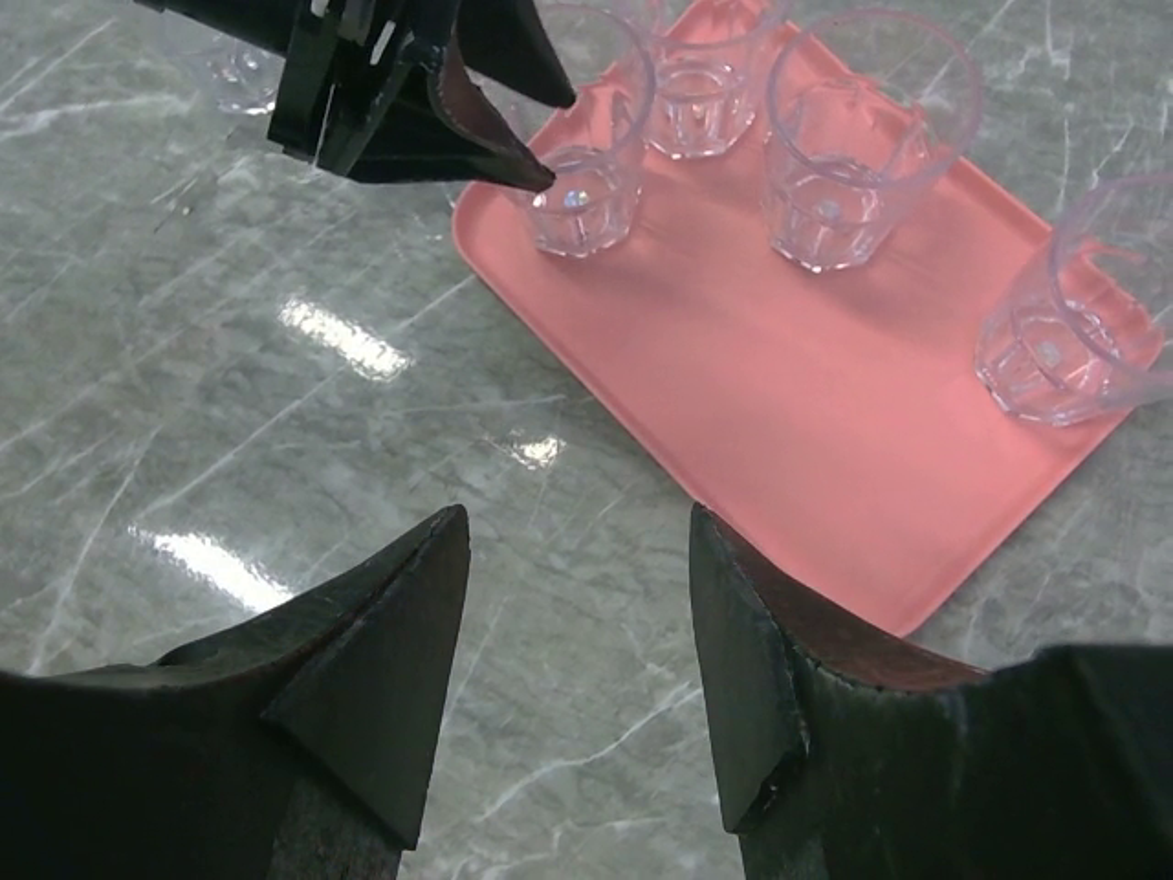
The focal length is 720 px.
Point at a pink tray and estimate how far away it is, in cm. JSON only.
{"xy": [816, 407], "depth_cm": 34.7}
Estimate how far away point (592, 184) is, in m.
0.342
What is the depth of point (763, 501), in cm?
33.8
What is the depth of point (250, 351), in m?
0.381
